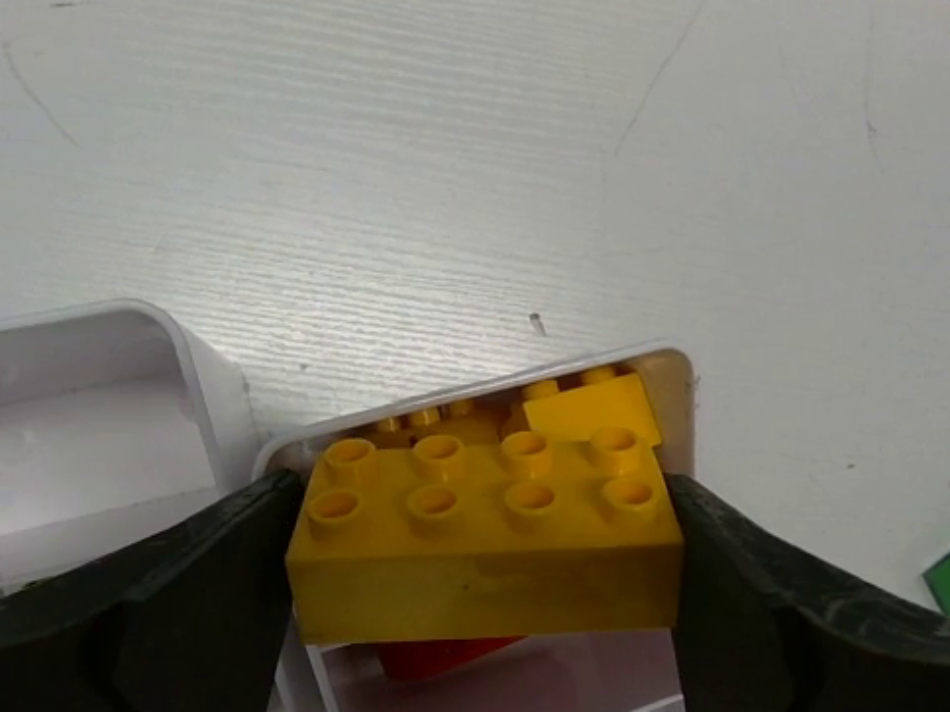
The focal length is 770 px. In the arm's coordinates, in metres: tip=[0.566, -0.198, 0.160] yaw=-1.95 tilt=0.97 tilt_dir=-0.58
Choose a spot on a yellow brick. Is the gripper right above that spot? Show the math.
Yellow brick: at (444, 538)
Going straight down, the gripper lands at: (477, 490)
Gap right in the image ≈ -0.010 m
Gap up in the image ≈ -0.006 m
Image right, in the arm's axes = (cos(yaw), sin(yaw)) = (cos(-1.95), sin(-1.95)) = (-0.370, -0.929)
Image up, in the arm's axes = (-sin(yaw), cos(yaw)) = (0.929, -0.370)
Move = gap right × image right + gap up × image up = -0.010 × (-0.370, -0.929) + (-0.006) × (0.929, -0.370) = (-0.002, 0.012) m
Target = tip + move = (0.566, -0.198) + (-0.002, 0.012) = (0.564, -0.186) m
Distance to move = √((-0.002)² + 0.012²) = 0.012 m
Lined up (within 0.02 m)? 0.012 < 0.02, so yes
